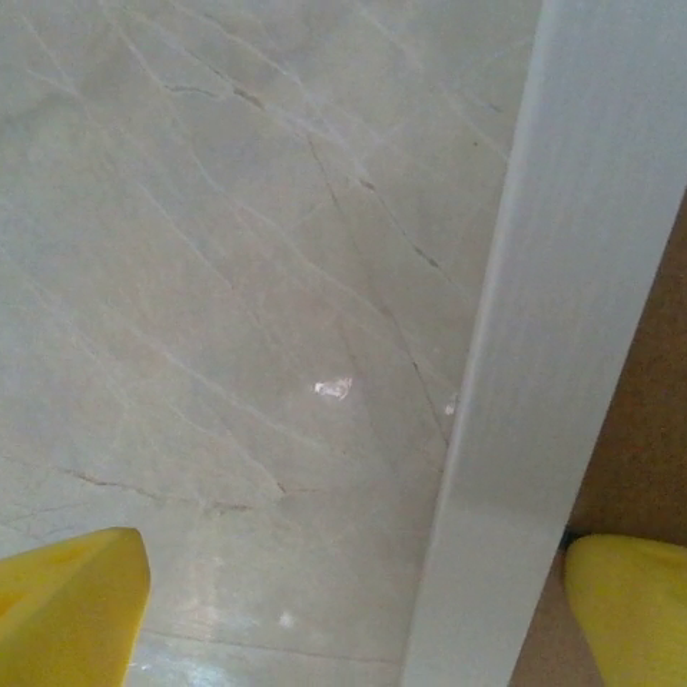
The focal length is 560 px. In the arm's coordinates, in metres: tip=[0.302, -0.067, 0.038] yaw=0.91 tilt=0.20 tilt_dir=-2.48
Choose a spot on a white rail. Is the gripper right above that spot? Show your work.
White rail: pixel (584, 286)
Where the gripper would land: (388, 469)
Offset right in the picture ~ 0.028 m
Offset up in the picture ~ 0.047 m
Picture right, in the arm's axes = (cos(yaw), sin(yaw)) = (cos(0.91), sin(0.91)) = (0.614, 0.790)
Picture up, in the arm's axes = (-sin(yaw), cos(yaw)) = (-0.790, 0.614)
Move = offset right * picture right + offset up * picture up = 0.028 * (0.614, 0.790) + 0.047 * (-0.790, 0.614) = (-0.020, 0.051) m
Target = tip + move = (0.302, -0.067) + (-0.020, 0.051) = (0.282, -0.016) m
Length of the move = sqrt((-0.020)**2 + 0.051**2) = 0.055 m
Lined up (within 0.02 m)? 0.055 >= 0.02, so no
